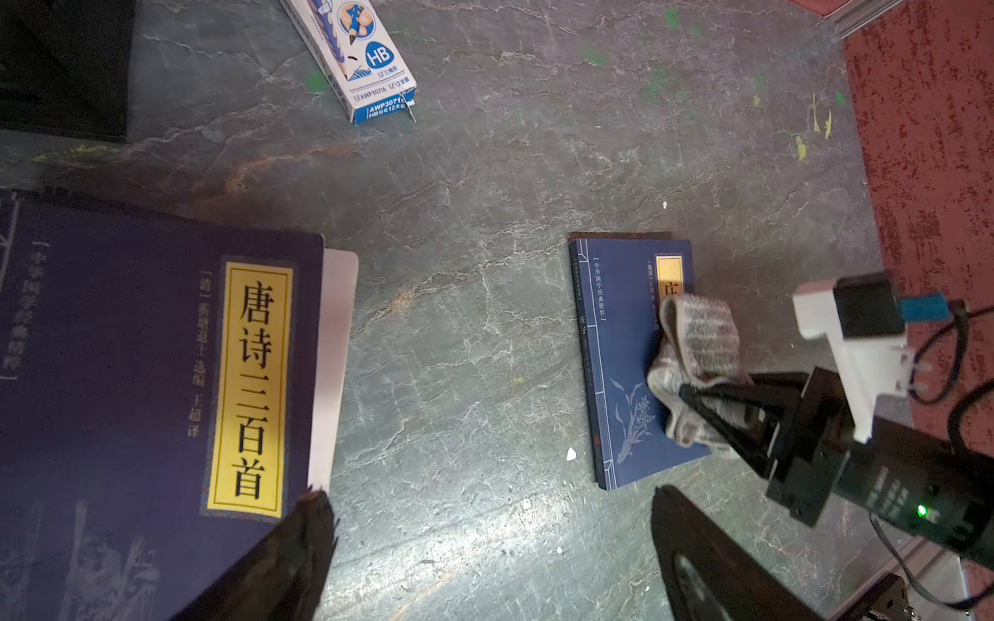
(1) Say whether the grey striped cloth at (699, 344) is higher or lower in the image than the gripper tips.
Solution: Higher
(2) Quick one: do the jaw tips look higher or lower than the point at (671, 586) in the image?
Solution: Higher
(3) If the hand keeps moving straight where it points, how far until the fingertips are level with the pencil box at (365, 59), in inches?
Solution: 8.2
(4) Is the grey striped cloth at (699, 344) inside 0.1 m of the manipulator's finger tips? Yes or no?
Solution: No
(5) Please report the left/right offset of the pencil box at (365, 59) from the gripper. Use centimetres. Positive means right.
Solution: -8.2
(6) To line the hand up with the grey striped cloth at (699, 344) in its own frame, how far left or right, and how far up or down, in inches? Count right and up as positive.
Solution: [6.7, -2.6]
